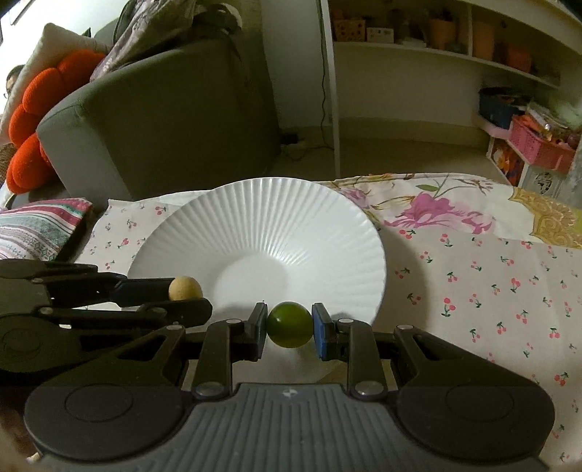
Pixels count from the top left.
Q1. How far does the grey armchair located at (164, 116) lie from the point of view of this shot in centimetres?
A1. 37.3 cm

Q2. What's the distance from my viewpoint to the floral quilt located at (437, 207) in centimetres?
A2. 27.2 cm

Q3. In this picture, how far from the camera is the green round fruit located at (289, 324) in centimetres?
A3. 12.9 cm

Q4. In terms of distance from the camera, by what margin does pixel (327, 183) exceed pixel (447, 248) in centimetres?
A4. 8.6 cm

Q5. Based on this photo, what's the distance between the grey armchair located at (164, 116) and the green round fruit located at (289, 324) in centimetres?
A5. 40.7 cm

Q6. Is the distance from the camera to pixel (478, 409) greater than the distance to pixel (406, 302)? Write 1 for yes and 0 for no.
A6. 0

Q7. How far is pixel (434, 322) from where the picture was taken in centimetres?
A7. 19.0 cm

